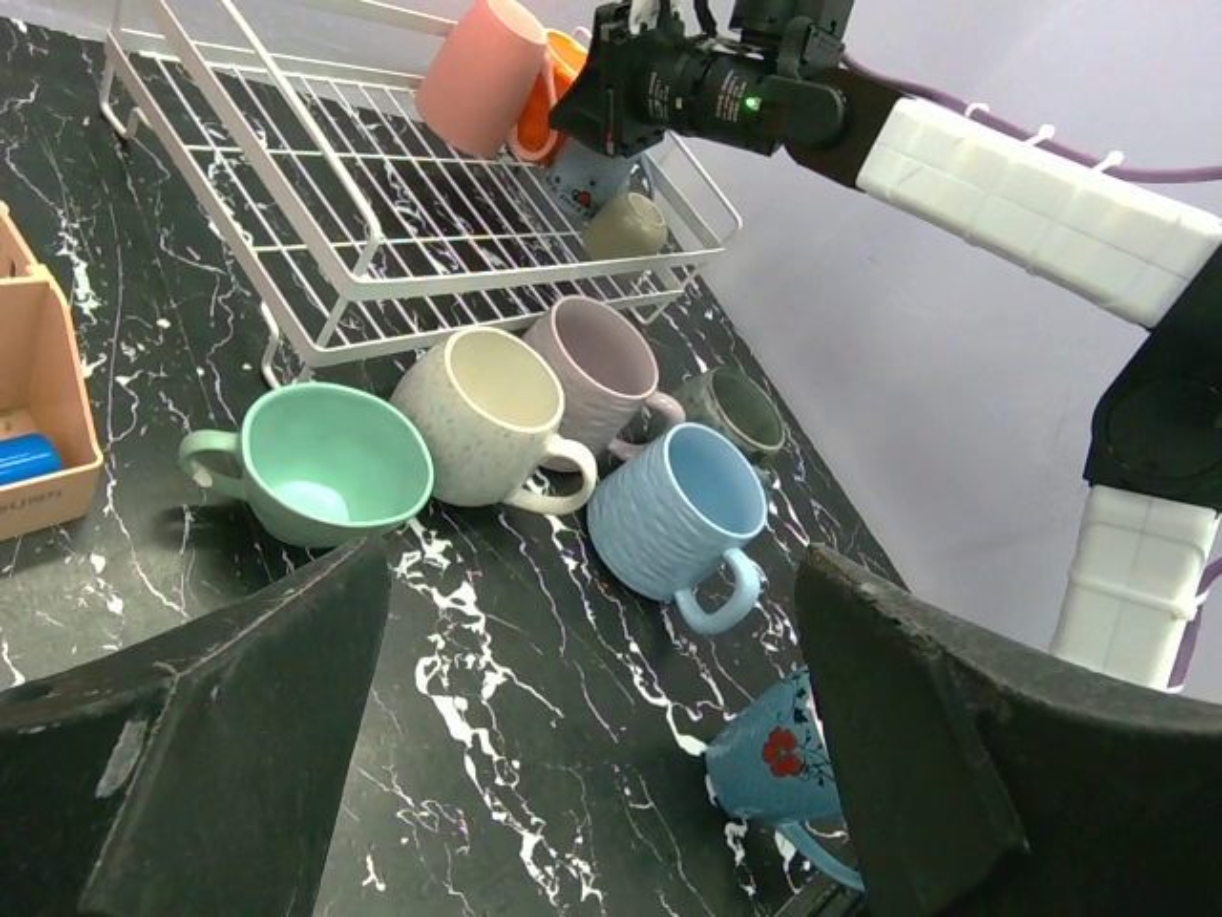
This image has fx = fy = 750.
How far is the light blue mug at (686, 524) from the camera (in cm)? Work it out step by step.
Actual size ≈ 12.2 cm
Edge pixels: (633, 460), (754, 606)
Size in the image = √((754 − 633)² + (606 − 460)²) = 190 px
Distance = focal length × actual size / size in the image = 750 × 12.2 / 190 = 48.2 cm
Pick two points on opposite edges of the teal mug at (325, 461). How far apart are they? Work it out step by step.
Actual size ≈ 10.5 cm
Edge pixels: (215, 492), (421, 435)
Size in the image = √((421 − 215)² + (492 − 435)²) = 214 px
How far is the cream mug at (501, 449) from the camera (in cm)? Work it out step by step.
Actual size ≈ 11.9 cm
Edge pixels: (450, 337), (530, 511)
Size in the image = √((530 − 450)² + (511 − 337)²) = 192 px
Distance = focal length × actual size / size in the image = 750 × 11.9 / 192 = 46.5 cm
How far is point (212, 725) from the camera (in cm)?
8.3
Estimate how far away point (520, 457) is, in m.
0.42
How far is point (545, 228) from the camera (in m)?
0.72
